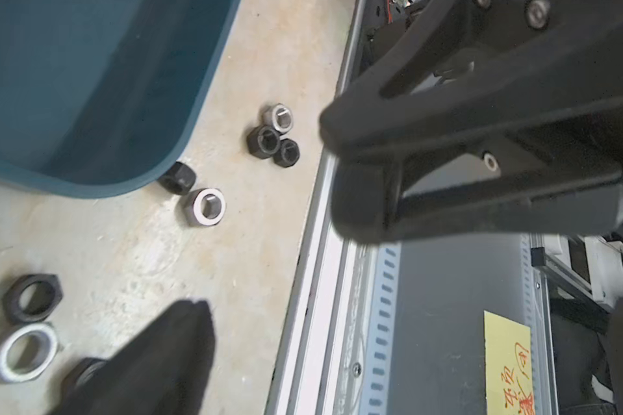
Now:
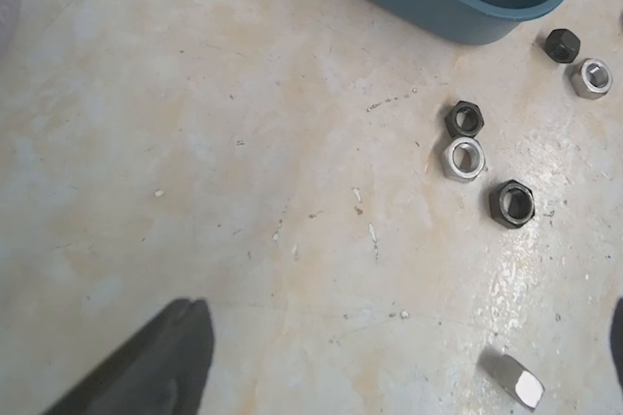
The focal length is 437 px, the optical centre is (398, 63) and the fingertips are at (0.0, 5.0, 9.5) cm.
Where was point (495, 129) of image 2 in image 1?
[82, 291]
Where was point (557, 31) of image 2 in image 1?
[172, 164]
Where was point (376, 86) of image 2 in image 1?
out of view
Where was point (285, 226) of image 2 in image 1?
out of view
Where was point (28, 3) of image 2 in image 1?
out of view
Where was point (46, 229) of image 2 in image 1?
out of view
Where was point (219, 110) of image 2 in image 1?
out of view
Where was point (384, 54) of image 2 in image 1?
out of view
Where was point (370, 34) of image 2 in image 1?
out of view
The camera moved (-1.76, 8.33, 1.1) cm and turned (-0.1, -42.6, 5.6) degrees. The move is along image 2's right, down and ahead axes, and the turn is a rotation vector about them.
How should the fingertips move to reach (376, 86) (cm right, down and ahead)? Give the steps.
Match in image 1: out of view, so can't triangulate
Estimated depth ≈ 26.9 cm
Right of the camera = (x − centre x) × depth ÷ focal length = (376 − 398) × 26.9 ÷ 437 = -1.4 cm
Down from the camera = (y − centre y) × depth ÷ focal length = (86 − 63) × 26.9 ÷ 437 = 1.4 cm
From the fingertips = (right, down, depth) − fingertips = (-1.4, 1.4, 26.9) − (0.0, 5.0, 9.5) = (-1.4, -3.6, 17.4) cm
Between the fingers? no
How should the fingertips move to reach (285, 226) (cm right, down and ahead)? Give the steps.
Match in image 1: out of view, so can't triangulate
Estimated depth ≈ 23.1 cm
Right of the camera ≈ -6.0 cm
Down from the camera ≈ 8.1 cm
From the fingertips = (right, down, depth) − fingertips = (-6.0, 8.1, 23.1) − (0.0, 5.0, 9.5) = (-6.0, 3.1, 13.6) cm
Between the fingers? no
